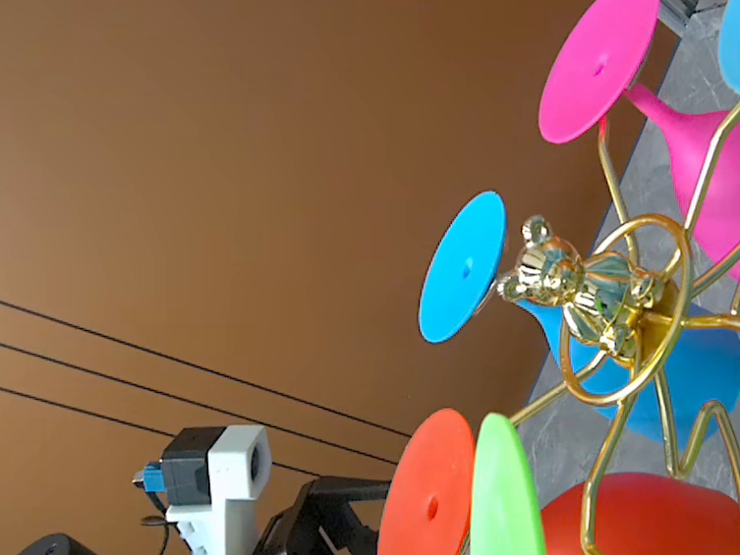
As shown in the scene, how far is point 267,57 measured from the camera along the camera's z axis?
0.737m

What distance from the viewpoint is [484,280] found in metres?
0.295

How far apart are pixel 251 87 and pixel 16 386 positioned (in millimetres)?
346

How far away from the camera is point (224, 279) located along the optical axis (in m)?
0.762

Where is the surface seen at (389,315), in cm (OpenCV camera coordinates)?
(3.1, 4.2, 80.6)

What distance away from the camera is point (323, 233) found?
77.5 cm

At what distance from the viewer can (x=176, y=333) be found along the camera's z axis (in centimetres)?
76.1

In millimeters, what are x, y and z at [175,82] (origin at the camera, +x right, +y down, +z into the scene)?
(-174, -177, 725)

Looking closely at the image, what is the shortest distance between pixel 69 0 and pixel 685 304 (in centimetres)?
66.1

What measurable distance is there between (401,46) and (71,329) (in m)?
0.426

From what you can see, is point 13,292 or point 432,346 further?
point 432,346

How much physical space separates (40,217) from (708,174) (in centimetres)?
64.6

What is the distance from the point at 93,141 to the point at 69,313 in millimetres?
156

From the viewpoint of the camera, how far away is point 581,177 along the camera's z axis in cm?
83.3

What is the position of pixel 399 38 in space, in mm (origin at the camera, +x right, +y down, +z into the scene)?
(41, -248, 760)

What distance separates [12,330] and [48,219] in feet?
0.338

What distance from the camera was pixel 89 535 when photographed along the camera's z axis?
2.540 ft

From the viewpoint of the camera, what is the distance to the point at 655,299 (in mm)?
205

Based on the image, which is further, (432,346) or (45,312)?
(432,346)

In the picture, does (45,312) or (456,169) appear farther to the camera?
(456,169)

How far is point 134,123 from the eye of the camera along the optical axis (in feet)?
2.373
